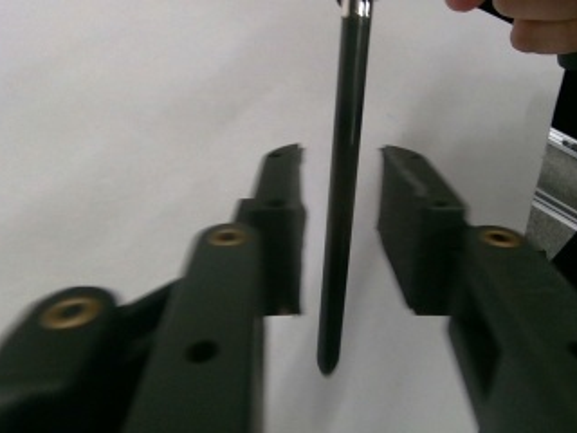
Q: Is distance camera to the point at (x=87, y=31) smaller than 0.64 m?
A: yes
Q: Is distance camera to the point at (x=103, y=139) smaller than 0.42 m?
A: yes
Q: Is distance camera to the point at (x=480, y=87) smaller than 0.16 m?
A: no
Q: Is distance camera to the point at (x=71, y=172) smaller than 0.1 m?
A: no
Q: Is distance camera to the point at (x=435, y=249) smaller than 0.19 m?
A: yes
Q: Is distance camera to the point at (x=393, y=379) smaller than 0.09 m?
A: no
